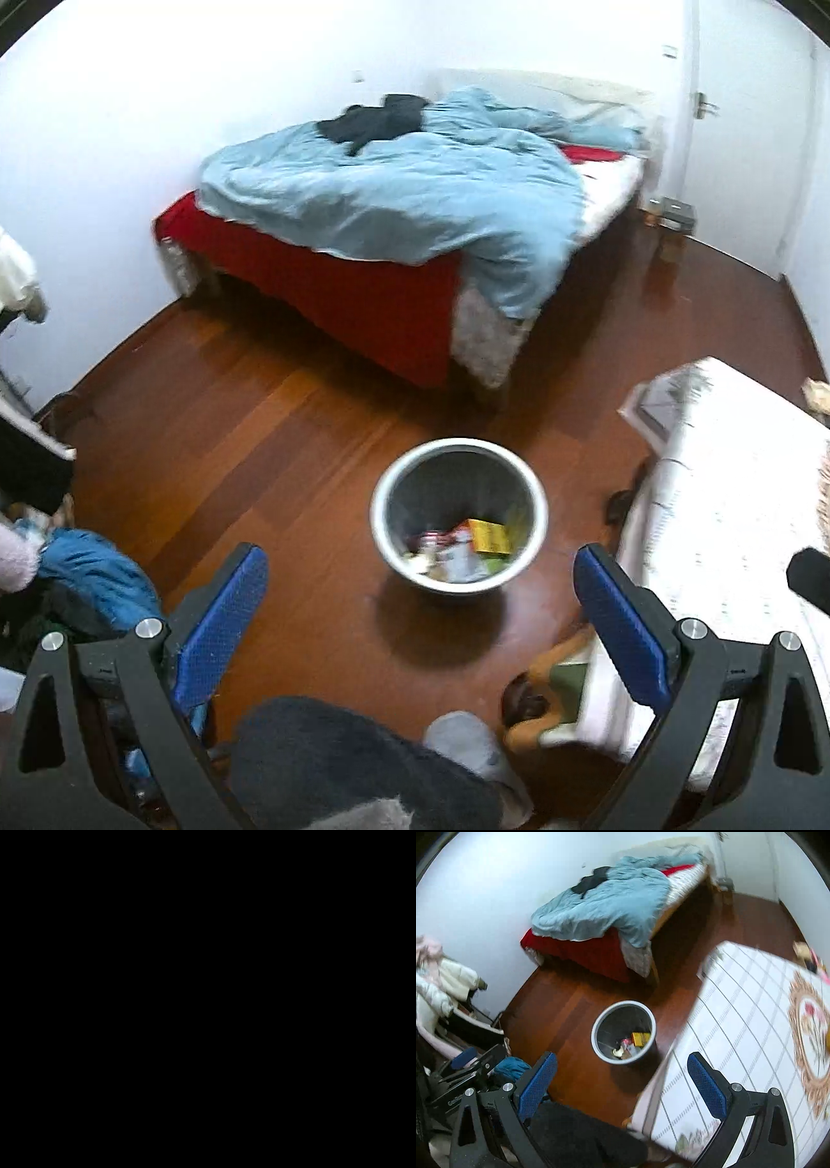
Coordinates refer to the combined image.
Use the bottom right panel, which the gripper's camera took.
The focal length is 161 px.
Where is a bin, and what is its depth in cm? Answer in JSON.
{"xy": [623, 1033], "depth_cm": 73.8}
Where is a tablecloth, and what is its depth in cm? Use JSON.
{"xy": [752, 1033], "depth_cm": 24.7}
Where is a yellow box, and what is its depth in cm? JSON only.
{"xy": [641, 1039], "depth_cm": 62.5}
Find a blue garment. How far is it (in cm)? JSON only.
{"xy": [512, 1066], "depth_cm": 74.4}
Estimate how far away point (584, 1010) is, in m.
1.081
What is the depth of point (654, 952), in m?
1.154
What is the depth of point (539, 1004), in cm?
134.3
